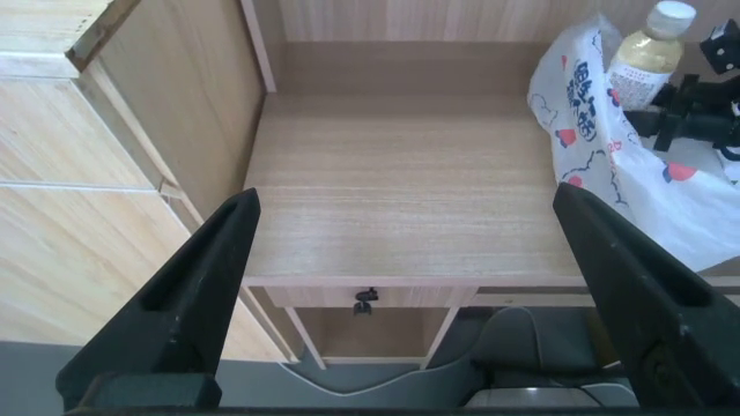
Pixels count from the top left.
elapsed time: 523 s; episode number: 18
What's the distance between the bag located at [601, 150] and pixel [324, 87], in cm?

36.6

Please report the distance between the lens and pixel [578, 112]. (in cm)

41.3

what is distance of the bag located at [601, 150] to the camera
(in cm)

36.3

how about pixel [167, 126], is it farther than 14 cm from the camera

yes

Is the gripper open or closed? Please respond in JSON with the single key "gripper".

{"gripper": "open"}

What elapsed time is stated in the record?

The stated elapsed time is 523 s.

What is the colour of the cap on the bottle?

White

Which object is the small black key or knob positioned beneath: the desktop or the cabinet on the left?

The desktop

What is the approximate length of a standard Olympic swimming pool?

A standard Olympic swimming pool is 50 metres long.

